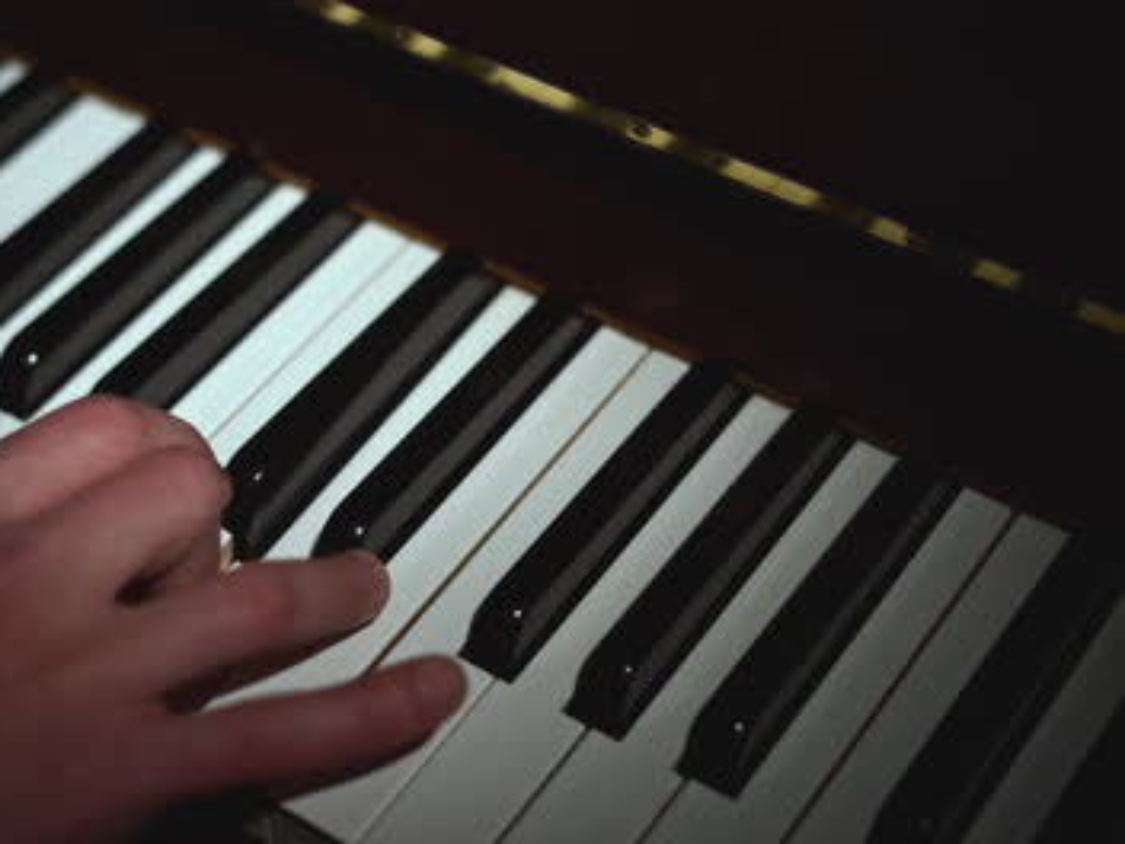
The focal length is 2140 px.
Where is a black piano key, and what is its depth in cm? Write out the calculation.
Position in the image: (813, 628)
Edge pixels: (698, 778), (934, 471)
Apparent size = sqrt((934 - 698)^2 + (778 - 471)^2) = 387 px
Real size: about 8.6 cm
Distance = focal length * real size / apparent size = 2140 * 8.6 / 387 = 47.6 cm
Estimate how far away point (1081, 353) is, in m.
0.468
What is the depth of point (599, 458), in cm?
51.4
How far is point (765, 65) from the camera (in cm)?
47.7
